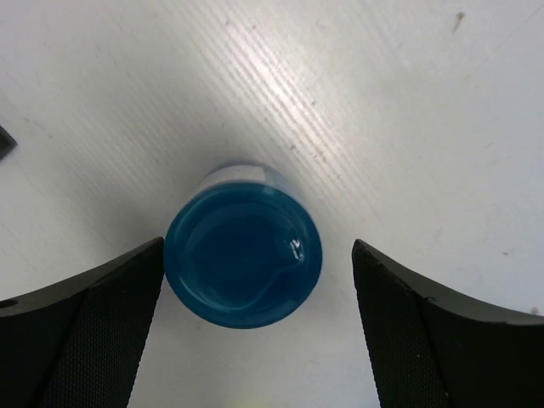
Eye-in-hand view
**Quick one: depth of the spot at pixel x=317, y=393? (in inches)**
9.5 in.

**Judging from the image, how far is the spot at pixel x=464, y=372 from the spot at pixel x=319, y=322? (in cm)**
16.8 cm.

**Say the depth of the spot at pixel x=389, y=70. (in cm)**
18.5 cm.

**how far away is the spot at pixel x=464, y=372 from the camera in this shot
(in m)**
0.064 m.

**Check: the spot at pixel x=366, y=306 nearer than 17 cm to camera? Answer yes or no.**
Yes.

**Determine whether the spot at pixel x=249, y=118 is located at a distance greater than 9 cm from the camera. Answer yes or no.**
Yes.

